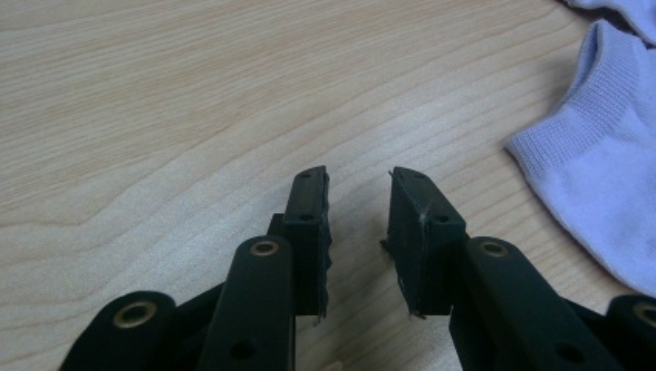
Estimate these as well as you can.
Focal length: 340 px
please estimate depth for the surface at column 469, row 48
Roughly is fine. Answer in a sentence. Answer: Its depth is about 146 mm.
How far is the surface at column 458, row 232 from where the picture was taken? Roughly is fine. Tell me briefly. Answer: 70 mm or so.
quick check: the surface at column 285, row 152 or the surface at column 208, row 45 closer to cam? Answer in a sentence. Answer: I'd say the surface at column 285, row 152.
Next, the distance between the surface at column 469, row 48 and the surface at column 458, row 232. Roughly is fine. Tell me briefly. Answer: About 109 mm apart.
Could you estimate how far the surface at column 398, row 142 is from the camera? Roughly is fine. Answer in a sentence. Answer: It's roughly 127 mm from the lens.
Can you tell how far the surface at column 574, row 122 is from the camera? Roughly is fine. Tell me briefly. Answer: Close to 120 mm.
